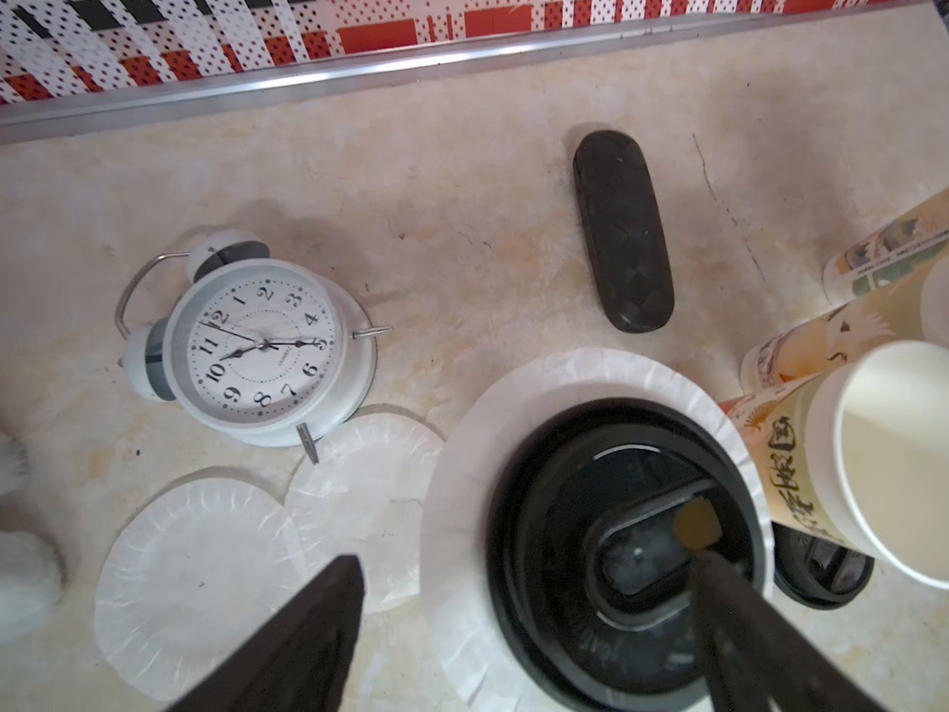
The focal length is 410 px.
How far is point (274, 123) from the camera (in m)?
0.33
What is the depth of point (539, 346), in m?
0.32
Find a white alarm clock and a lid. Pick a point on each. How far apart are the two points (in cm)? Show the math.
White alarm clock: pixel (263, 354), depth ≈ 25.4 cm
Lid: pixel (588, 559), depth ≈ 11.5 cm
Difference across the image ≈ 18.8 cm
Depth difference = 25.4 - 11.5 = 13.9 cm
Total distance = sqrt(difference across the image^2 + depth difference^2) = sqrt(18.8^2 + 13.9^2) = 23.4 cm
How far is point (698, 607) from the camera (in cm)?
9.2
